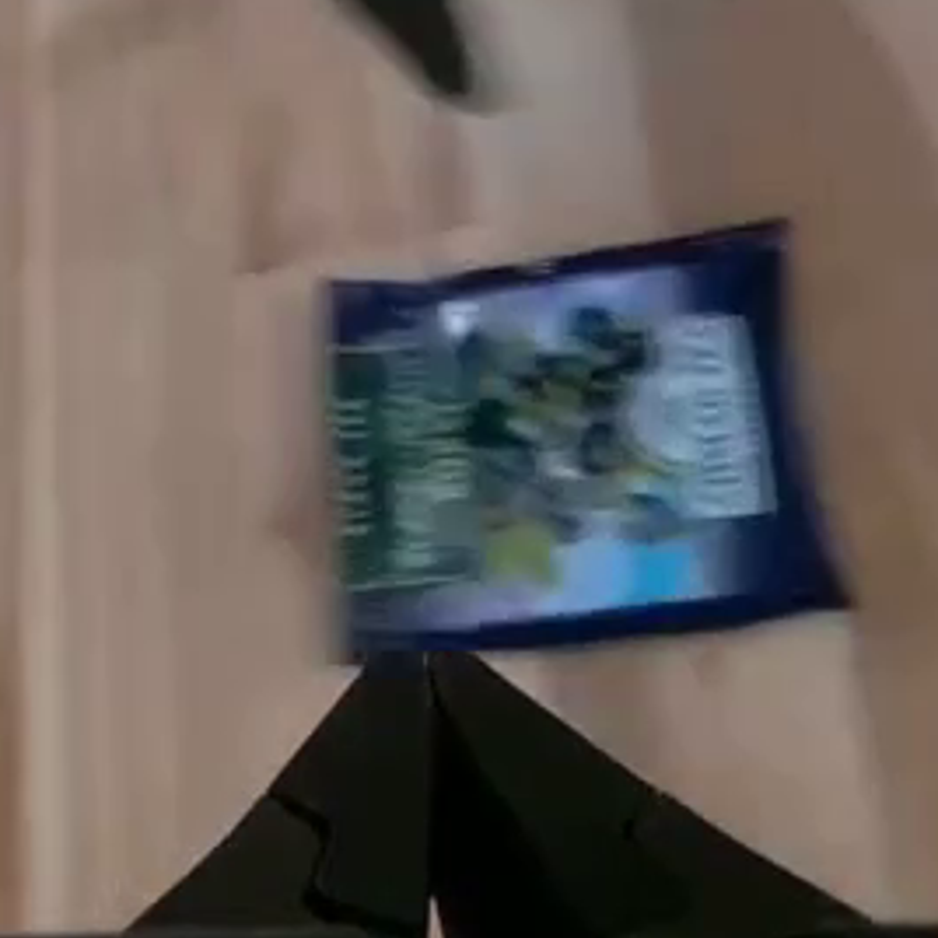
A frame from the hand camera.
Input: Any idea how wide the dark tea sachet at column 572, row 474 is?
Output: 0.070 m
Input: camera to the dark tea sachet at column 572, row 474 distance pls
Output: 0.177 m
